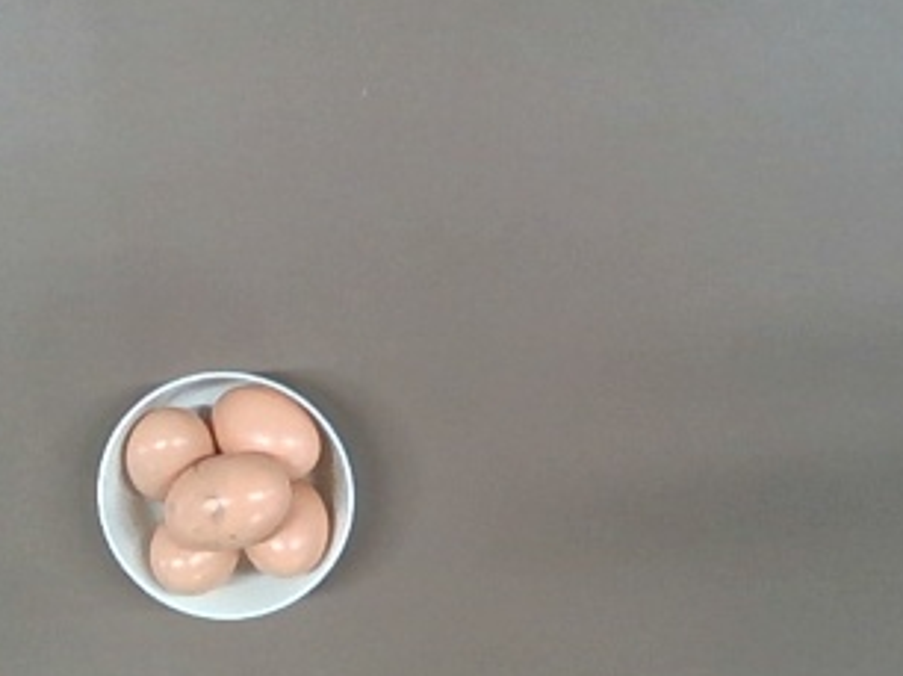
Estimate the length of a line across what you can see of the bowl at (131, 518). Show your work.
Actual size ≈ 11.8 cm
Edges: (98, 495), (352, 495)
Apparent size = 352 - 98 = 254 px
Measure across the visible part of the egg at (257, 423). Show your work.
Actual size ≈ 5.1 cm
Edges: (214, 407), (319, 447)
Apparent size = √((319 - 214)² + (447 - 407)²) = 112 px
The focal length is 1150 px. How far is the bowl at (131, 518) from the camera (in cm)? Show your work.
Distance = focal length × actual size / apparent size = 1150 × 11.8 / 254 = 53.4 cm
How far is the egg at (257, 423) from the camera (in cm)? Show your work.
Distance = focal length × actual size / apparent size = 1150 × 5.1 / 112 = 52.4 cm
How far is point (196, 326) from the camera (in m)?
0.557
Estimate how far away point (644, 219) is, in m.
0.549
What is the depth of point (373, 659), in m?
0.582
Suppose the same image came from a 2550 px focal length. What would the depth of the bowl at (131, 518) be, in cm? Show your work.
Distance = focal length × actual size / apparent size = 2550 × 11.8 / 254 = 118.5 cm
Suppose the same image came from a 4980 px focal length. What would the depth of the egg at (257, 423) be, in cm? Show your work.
Distance = focal length × actual size / apparent size = 4980 × 5.1 / 112 = 226.8 cm
